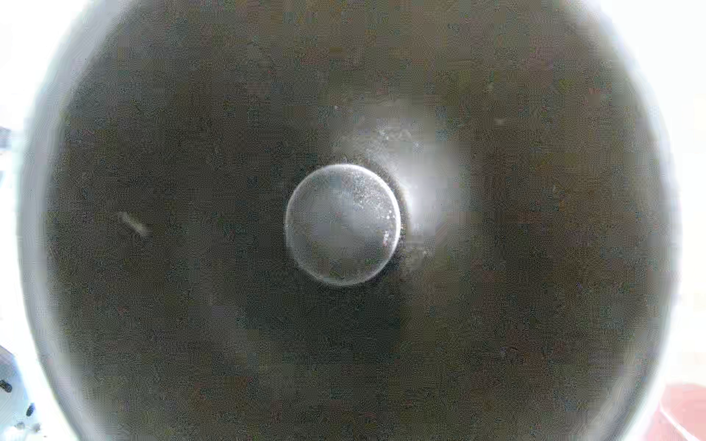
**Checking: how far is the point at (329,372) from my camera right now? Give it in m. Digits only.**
0.067

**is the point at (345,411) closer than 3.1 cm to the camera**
no

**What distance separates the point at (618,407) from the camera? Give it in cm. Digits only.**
3.9

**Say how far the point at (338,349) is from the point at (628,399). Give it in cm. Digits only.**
5.7

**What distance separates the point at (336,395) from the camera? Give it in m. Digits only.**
0.071

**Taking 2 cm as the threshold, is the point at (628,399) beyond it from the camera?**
yes

